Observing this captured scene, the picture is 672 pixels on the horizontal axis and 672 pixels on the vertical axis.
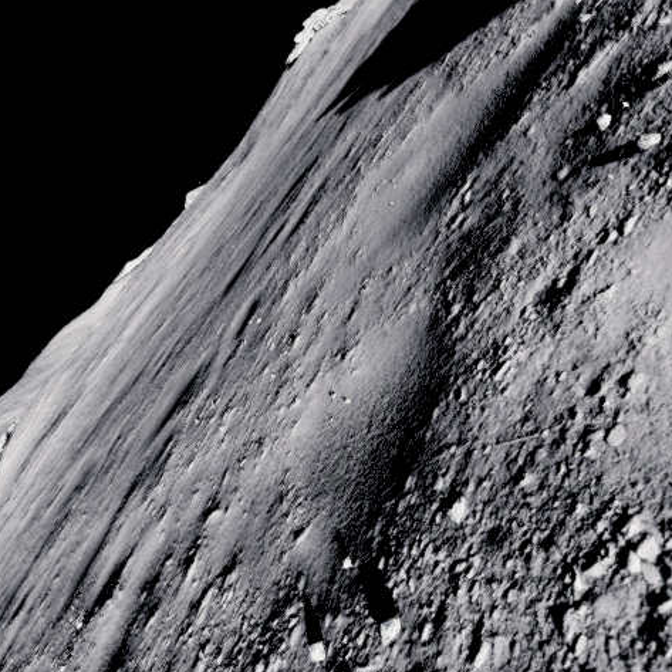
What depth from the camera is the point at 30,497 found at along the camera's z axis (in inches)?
540

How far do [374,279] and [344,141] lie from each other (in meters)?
4.10

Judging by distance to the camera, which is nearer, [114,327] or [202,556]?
[202,556]

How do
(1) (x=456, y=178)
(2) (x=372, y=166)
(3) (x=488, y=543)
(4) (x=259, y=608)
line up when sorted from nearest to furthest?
1. (3) (x=488, y=543)
2. (4) (x=259, y=608)
3. (1) (x=456, y=178)
4. (2) (x=372, y=166)

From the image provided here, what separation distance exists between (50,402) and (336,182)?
28457 mm

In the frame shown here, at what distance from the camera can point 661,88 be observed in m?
1.29

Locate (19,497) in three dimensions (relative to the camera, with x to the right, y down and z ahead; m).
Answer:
(-11.60, 6.05, 17.65)

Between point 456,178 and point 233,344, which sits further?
point 233,344

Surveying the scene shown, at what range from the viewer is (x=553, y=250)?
1298mm

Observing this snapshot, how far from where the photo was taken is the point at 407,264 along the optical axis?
207cm

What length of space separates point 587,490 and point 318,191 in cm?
477

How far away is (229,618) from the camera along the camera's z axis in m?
1.69

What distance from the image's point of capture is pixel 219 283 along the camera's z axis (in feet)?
26.8

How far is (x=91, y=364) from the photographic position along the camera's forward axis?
80.1 feet

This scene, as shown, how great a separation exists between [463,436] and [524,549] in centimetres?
36

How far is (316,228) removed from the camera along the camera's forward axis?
13.1 ft

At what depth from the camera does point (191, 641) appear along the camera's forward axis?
1.84m

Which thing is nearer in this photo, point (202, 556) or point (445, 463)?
point (445, 463)

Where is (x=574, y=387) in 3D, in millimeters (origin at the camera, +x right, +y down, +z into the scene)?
(546, 117, 982)

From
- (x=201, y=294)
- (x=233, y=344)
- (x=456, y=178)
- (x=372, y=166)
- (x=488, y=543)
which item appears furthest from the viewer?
(x=201, y=294)

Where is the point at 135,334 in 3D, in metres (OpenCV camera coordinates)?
(-7.15, 0.02, 17.34)

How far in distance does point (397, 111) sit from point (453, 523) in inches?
153

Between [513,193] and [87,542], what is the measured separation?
209 inches
